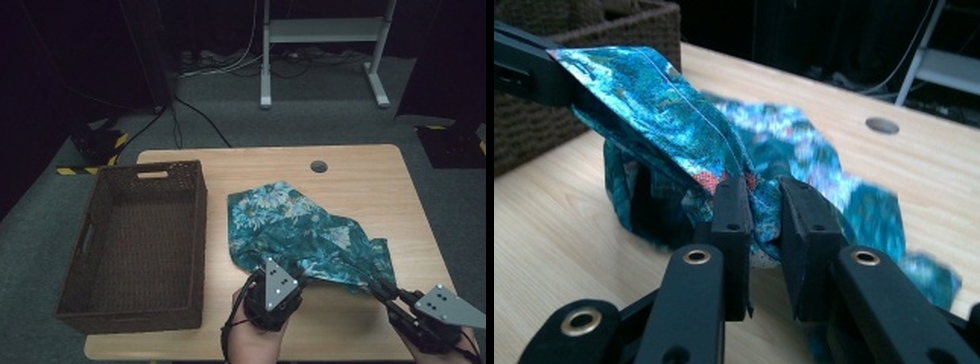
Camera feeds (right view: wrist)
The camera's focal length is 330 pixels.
In this image, the depth of point column 855, row 277 is roughly 6.3 centimeters.
The distance separating point column 508, row 168 and the cloth at column 663, row 114 is roughly 31.1 centimeters.
The cloth at column 663, row 114 lies at roughly 14.4 centimeters from the camera.
Between point column 495, row 256 and point column 855, row 277, the distance is 31.8 centimeters.
